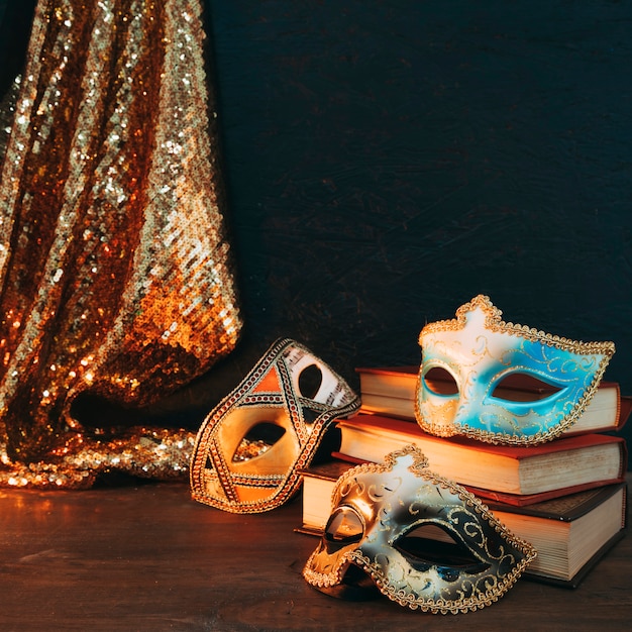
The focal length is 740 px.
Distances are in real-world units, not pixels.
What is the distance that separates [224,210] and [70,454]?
1.55 ft

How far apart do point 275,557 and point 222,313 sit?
55 centimetres

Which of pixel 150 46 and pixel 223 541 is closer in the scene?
pixel 223 541

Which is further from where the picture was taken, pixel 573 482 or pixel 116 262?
pixel 116 262

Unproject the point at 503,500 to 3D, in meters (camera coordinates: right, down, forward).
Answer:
(0.19, 0.18, 0.74)

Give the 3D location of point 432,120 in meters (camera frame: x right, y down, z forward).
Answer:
(0.20, -0.33, 1.25)

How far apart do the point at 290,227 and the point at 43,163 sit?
17.2 inches

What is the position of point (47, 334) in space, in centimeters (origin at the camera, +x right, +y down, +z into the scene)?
(-45, 3, 124)

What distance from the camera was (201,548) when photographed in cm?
81

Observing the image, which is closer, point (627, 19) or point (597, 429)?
point (597, 429)

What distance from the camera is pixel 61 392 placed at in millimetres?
1260

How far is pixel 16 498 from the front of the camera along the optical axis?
107 centimetres

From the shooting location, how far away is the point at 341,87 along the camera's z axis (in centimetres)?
128

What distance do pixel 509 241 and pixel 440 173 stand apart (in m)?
0.16

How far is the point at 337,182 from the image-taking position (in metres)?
1.28

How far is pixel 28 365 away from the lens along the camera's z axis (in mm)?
1230

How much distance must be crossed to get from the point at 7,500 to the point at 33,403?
0.77 ft

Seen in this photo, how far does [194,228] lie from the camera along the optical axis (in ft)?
4.09

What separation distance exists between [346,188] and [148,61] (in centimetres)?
40

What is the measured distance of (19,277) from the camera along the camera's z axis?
127 cm

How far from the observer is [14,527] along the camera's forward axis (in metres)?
0.91
